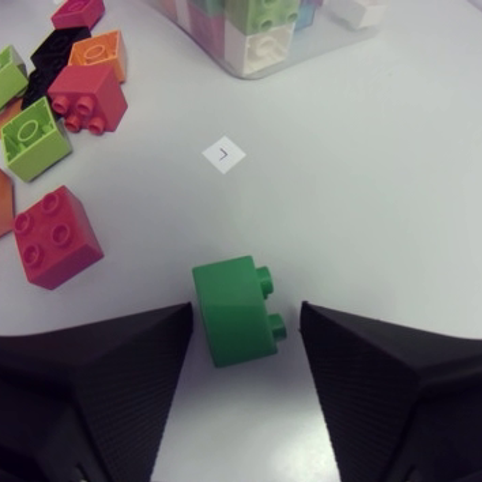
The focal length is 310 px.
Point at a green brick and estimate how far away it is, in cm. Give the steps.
Pixel: (233, 316)
Edges: (227, 260), (252, 359)
Size in the image = √((252 − 227)² + (359 − 260)²) = 102 px
Physical size ≈ 3.1 cm
Distance from the camera = focal length × physical size / size in the image = 310 × 3.1 / 102 = 9.4 cm
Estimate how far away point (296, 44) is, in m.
0.151
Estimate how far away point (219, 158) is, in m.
0.143
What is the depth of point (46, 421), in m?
0.035
